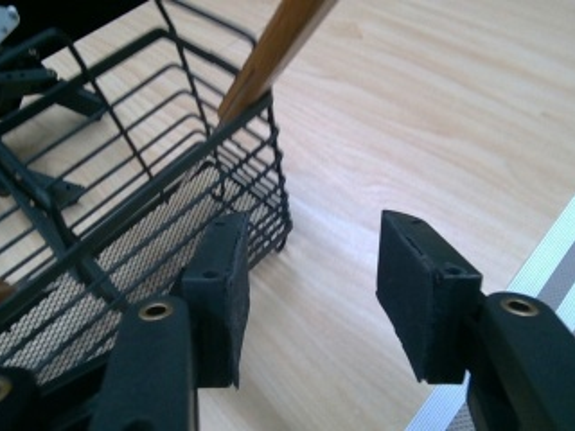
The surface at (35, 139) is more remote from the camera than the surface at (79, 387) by 0.279 m.
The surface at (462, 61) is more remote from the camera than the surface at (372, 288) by 0.105 m.
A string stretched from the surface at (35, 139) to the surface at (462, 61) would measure 0.381 m.
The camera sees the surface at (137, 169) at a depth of 0.309 m.
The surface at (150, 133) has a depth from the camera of 0.328 m.
